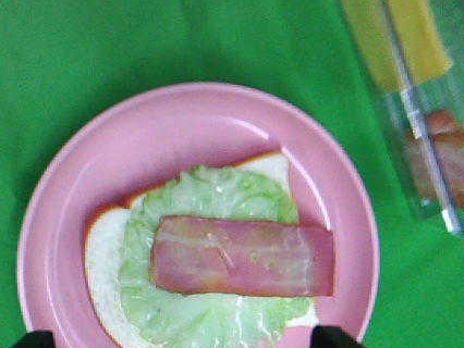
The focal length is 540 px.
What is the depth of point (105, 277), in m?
0.31
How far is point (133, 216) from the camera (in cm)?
30.6
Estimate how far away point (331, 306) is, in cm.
34.7
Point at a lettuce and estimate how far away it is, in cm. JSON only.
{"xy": [220, 330], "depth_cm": 32.2}
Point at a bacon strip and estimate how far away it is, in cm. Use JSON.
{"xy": [200, 255], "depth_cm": 30.9}
